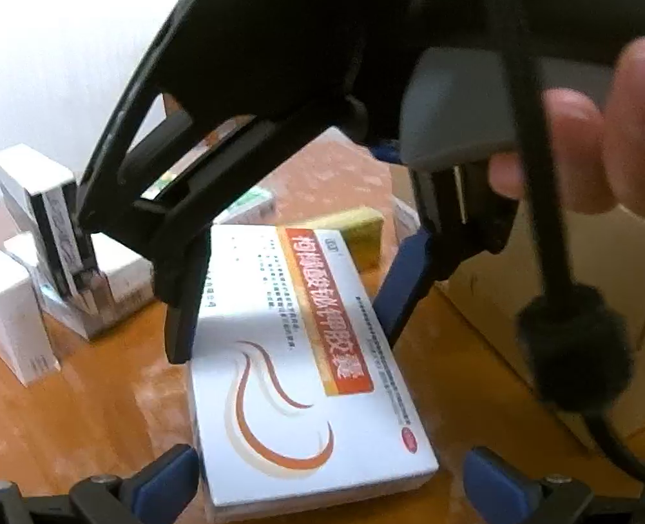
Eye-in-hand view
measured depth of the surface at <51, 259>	230 mm
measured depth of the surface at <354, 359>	188 mm
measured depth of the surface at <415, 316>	298 mm
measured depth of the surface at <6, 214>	512 mm
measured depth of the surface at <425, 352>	265 mm
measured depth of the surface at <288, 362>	183 mm
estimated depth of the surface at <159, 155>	128 mm
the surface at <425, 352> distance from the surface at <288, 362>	110 mm
